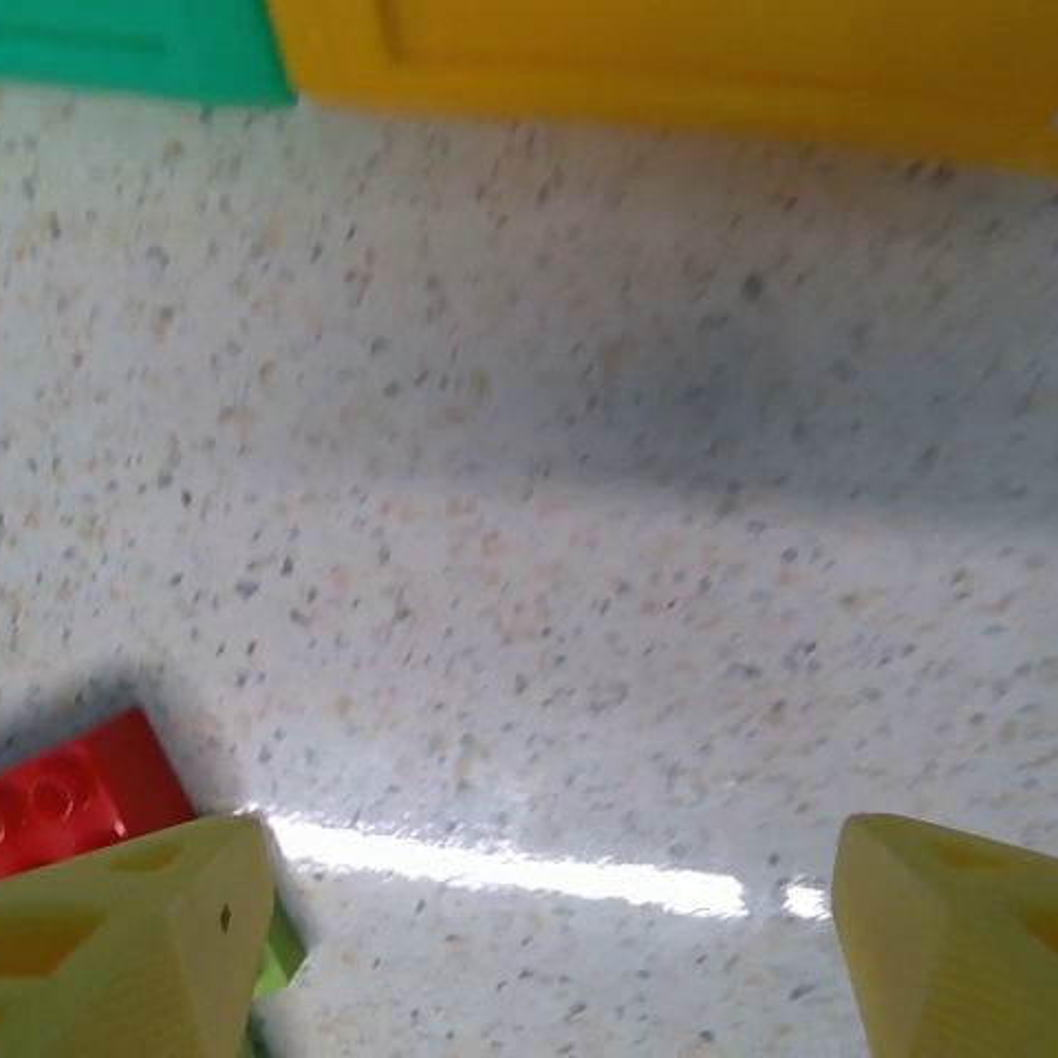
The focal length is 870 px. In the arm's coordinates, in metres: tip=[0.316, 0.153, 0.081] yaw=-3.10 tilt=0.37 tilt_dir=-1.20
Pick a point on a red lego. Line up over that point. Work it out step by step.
Red lego: pixel (5, 821)
Spot straight below the gripper: (594, 680)
Gap right in the image ≈ -0.110 m
Gap up in the image ≈ -0.024 m
Image right, in the arm's axes = (cos(yaw), sin(yaw)) = (cos(-3.10), sin(-3.10)) = (-0.999, -0.042)
Image up, in the arm's axes = (-sin(yaw), cos(yaw)) = (0.042, -0.999)
Move = gap right × image right + gap up × image up = -0.110 × (-0.999, -0.042) + (-0.024) × (0.042, -0.999) = (0.109, 0.029) m
New position = tip + move = (0.316, 0.153) + (0.109, 0.029) = (0.425, 0.182) m
Distance to move = √(0.109² + 0.029²) = 0.113 m
Lined up already (within 0.02 m)? 0.113 ≥ 0.02, so no
